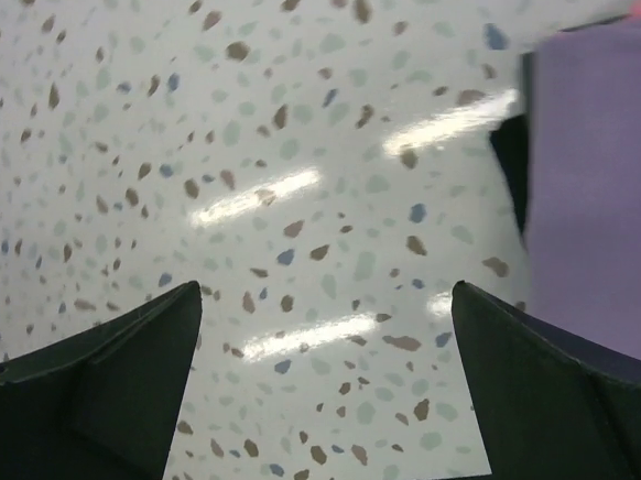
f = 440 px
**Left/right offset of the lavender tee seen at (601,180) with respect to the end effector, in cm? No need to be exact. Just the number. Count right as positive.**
14

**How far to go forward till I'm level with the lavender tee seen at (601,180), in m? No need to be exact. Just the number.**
0.08

